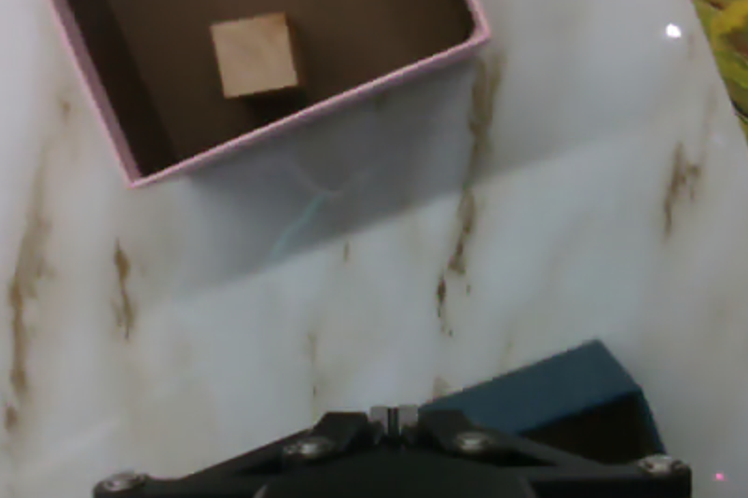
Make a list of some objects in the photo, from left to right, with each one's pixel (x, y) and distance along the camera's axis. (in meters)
1. wooden cube: [256, 55]; 0.342 m
2. blue box: [582, 401]; 0.318 m

